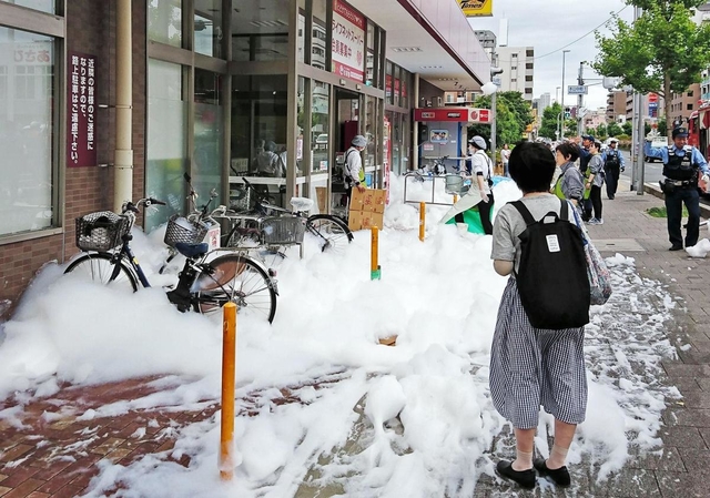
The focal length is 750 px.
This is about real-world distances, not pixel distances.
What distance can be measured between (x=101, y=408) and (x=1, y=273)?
190cm

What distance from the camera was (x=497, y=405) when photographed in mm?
4020

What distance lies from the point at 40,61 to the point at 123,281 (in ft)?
6.78

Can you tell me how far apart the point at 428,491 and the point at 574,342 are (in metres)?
1.10

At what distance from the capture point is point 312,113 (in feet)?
38.2

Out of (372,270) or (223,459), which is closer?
(223,459)

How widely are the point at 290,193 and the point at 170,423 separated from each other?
6088 mm

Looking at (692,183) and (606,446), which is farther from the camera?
(692,183)

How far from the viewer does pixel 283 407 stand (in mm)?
5012

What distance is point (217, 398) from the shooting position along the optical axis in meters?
5.18

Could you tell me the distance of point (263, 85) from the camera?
423 inches

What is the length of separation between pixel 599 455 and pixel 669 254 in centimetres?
812

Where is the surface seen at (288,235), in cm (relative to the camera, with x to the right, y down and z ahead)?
(-70, -14, 793)

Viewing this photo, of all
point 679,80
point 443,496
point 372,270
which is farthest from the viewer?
point 679,80

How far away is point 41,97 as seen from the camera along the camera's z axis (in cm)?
665

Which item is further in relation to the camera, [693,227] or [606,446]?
[693,227]

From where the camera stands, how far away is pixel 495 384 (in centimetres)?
404

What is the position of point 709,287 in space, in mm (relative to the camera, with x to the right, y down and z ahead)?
(4332, 475, 9117)

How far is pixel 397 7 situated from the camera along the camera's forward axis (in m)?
13.4

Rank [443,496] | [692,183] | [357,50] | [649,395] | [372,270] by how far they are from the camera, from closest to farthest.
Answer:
[443,496] < [649,395] < [372,270] < [692,183] < [357,50]

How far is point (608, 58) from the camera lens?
25.5 meters

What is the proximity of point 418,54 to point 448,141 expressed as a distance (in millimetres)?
7334

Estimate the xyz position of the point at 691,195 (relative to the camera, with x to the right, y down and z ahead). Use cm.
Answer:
(512, -81, 1135)
